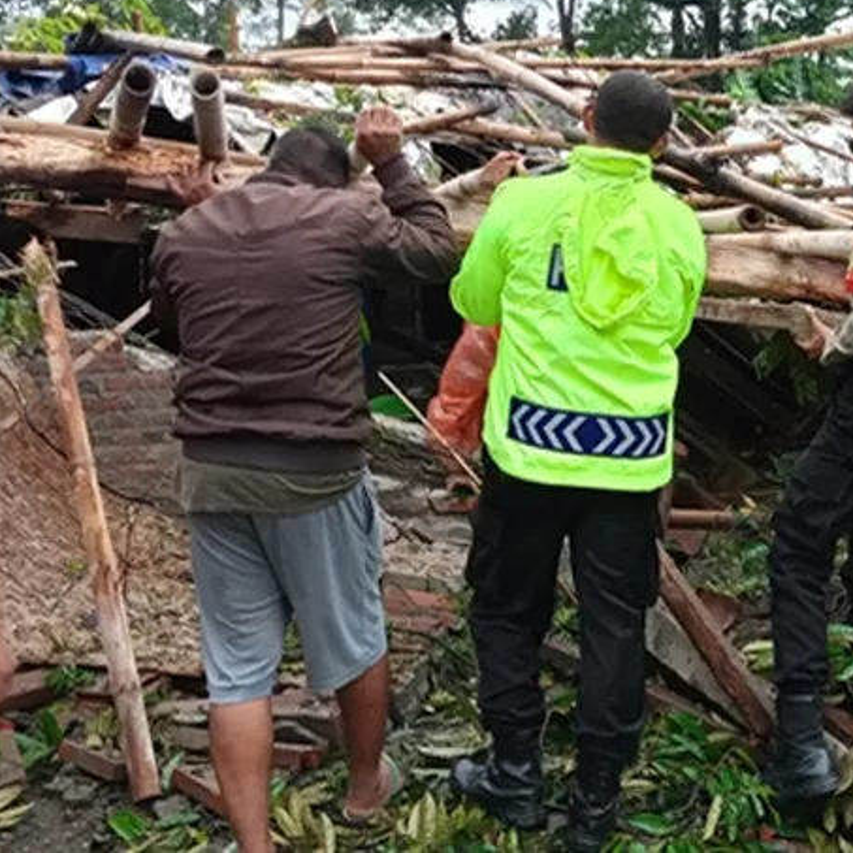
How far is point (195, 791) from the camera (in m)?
3.668
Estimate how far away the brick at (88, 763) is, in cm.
382.0
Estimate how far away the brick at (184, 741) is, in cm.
395.5
